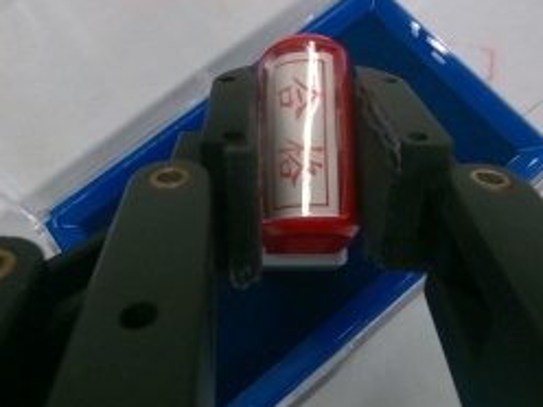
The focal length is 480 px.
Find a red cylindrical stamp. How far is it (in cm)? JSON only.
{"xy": [305, 82], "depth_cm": 10.4}
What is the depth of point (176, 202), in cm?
7.3
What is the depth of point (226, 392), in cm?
12.5
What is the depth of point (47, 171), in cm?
16.4
